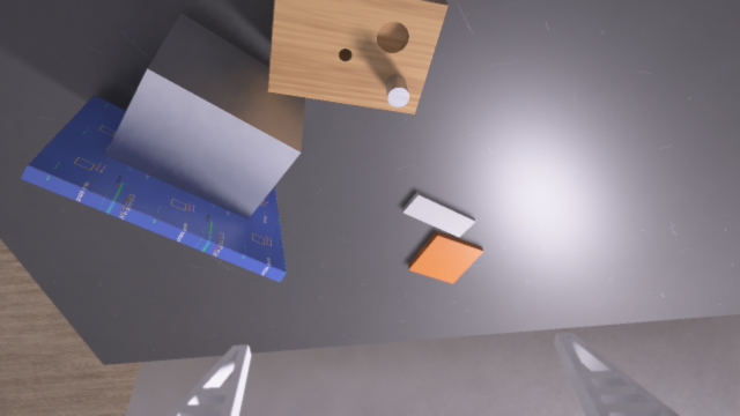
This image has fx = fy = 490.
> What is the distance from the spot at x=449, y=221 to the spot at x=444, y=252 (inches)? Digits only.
1.6
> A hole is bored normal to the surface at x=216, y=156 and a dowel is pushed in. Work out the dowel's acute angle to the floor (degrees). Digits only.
90
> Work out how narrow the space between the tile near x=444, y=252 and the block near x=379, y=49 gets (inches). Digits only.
6.8
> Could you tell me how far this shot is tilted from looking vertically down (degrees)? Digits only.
42
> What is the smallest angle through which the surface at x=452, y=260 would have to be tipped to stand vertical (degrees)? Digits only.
90
